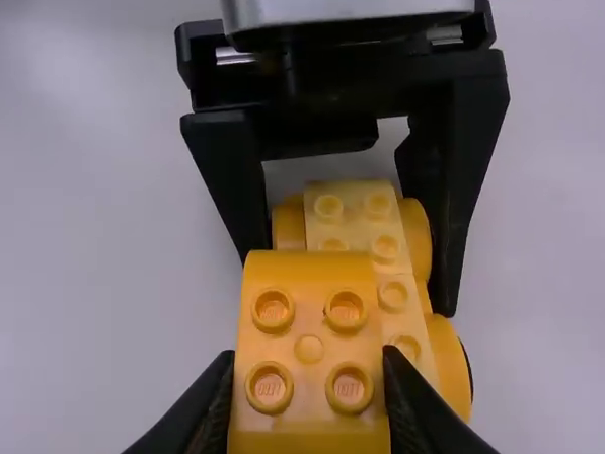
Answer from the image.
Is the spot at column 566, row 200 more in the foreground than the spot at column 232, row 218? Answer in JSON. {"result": false}
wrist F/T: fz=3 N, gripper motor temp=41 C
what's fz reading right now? 3 N
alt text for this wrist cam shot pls Two yellow studded blocks between black gripper fingers
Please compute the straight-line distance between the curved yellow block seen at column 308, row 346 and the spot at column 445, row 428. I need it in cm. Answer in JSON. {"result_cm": 3.5}
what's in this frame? Black gripper fingers at the bottom hold a yellow-orange studded toy block, in front of another yellow block between black jaws at the top, against a plain pale grey background.
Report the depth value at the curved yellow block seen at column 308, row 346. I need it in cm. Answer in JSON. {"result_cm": 8.7}
